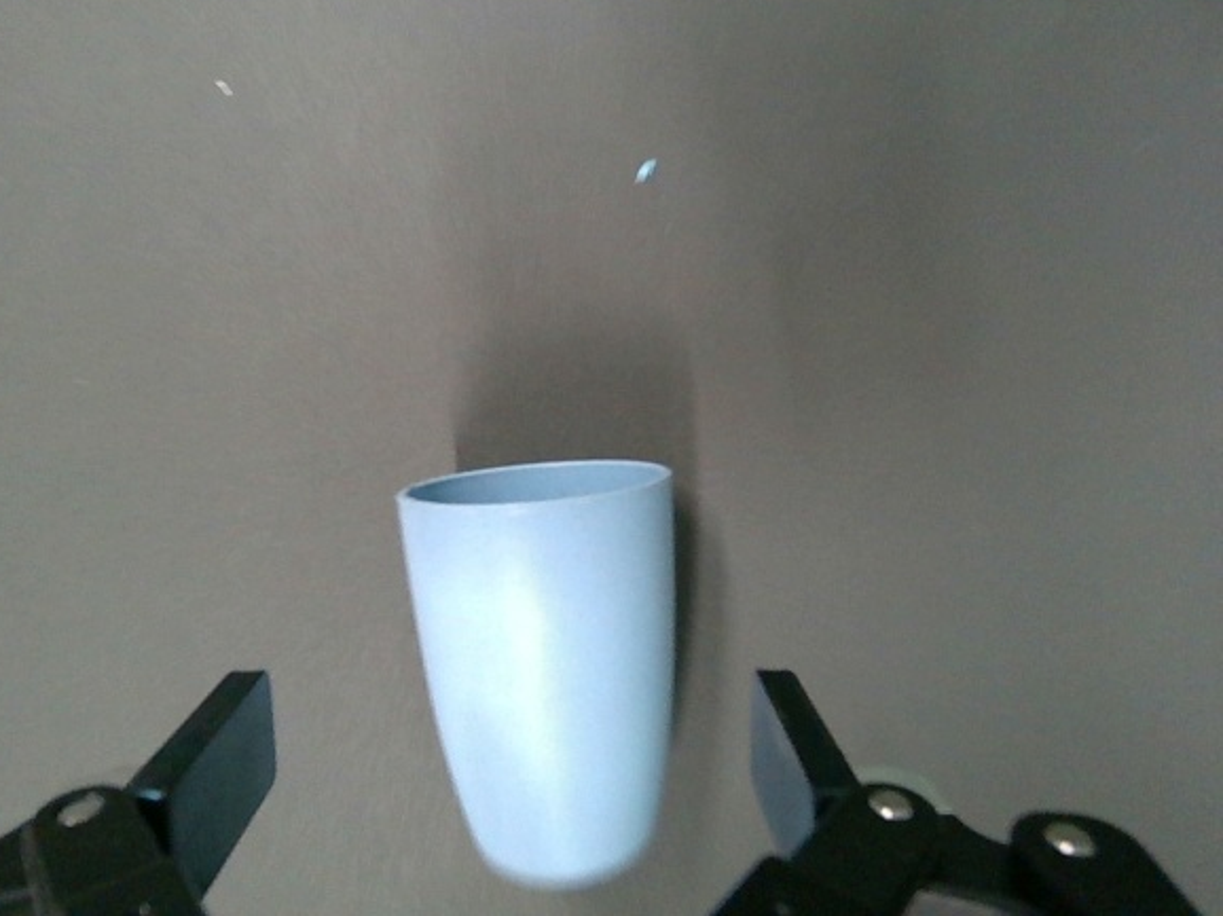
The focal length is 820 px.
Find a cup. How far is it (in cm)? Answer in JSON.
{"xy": [538, 565], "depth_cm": 20.4}
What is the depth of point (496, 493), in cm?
25.3
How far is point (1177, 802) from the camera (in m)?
0.255
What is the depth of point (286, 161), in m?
0.281
